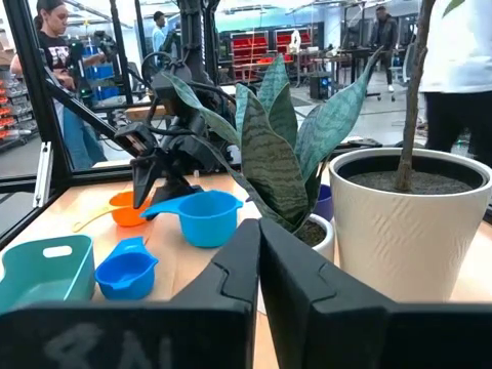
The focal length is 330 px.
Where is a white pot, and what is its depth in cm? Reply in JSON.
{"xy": [406, 234], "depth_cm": 25.9}
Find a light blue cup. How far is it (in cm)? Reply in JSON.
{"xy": [126, 271], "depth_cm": 40.5}
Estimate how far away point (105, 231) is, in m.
0.550
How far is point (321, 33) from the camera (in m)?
4.723
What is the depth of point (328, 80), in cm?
477.4
